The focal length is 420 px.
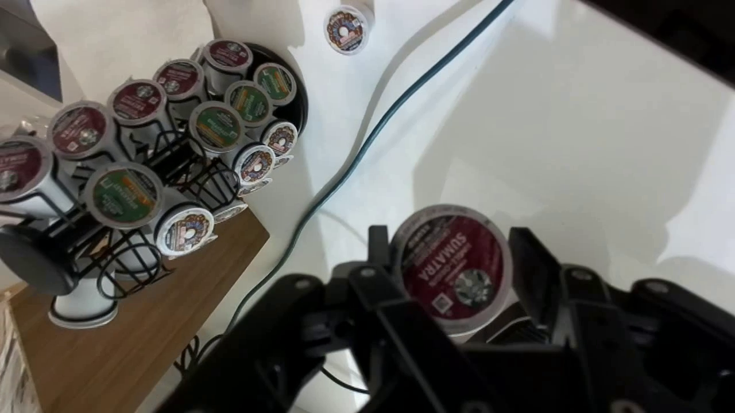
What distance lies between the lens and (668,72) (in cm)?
40.8

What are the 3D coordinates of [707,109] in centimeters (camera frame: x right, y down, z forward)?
(33.3, -9.7, 41.6)

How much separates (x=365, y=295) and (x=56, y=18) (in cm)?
66.5

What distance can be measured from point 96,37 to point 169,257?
0.372 metres

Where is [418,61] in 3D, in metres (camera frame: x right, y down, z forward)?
(0.053, -0.162, 0.468)

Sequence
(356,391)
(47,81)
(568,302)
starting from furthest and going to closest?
(356,391)
(47,81)
(568,302)

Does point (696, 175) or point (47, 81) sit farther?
point (47, 81)

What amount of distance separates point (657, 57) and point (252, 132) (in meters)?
0.405

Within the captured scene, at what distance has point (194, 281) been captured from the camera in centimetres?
54.4

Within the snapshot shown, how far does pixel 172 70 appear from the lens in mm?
391

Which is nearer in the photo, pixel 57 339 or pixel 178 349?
pixel 57 339

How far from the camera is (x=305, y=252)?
695 mm

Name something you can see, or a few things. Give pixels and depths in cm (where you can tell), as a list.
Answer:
- blue cable [393, 109]
- loose pod [346, 29]: 42.7 cm

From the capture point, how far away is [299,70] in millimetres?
513

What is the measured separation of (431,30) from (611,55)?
0.179 metres

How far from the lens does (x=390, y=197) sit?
583 mm

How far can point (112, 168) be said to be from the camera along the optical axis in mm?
298

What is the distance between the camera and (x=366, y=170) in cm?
56.9
